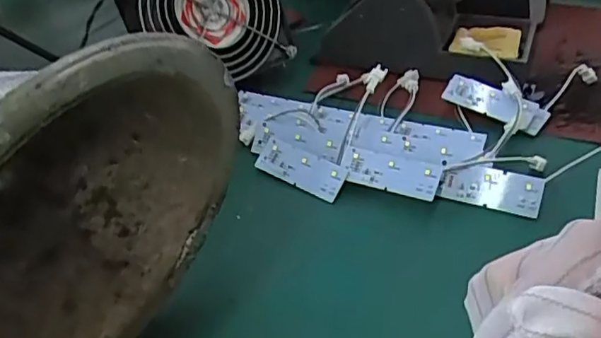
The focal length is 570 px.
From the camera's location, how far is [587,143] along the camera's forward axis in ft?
1.288

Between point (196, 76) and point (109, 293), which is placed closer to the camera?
point (196, 76)

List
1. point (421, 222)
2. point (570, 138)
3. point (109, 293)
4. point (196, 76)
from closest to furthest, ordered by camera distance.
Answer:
point (196, 76) → point (109, 293) → point (421, 222) → point (570, 138)

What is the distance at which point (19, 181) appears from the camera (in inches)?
11.02

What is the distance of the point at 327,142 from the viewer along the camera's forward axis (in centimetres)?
39.1

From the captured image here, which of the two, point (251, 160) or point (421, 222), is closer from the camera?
point (421, 222)

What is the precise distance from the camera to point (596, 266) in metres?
0.162

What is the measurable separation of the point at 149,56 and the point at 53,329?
5.92 inches

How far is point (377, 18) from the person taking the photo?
1.533 ft

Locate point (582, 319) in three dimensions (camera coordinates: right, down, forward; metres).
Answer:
(0.074, 0.040, 0.149)

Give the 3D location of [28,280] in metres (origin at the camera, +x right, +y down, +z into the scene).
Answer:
(-0.131, 0.053, 0.271)

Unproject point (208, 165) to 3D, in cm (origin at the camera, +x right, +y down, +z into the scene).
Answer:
(-4.6, -0.2, 27.9)

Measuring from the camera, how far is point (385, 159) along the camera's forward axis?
1.201ft

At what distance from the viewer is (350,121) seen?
16.38 inches

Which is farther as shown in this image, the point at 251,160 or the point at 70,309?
the point at 251,160

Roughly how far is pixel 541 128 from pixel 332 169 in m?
0.159

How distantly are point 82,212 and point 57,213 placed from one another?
0.012m

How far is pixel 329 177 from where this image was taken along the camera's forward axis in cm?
37.0

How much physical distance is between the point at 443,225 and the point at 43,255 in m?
0.229

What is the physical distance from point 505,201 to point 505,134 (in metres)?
0.056

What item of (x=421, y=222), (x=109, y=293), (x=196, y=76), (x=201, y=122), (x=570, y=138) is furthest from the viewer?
(x=570, y=138)

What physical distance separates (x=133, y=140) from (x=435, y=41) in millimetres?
283

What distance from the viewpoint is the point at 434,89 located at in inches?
18.32
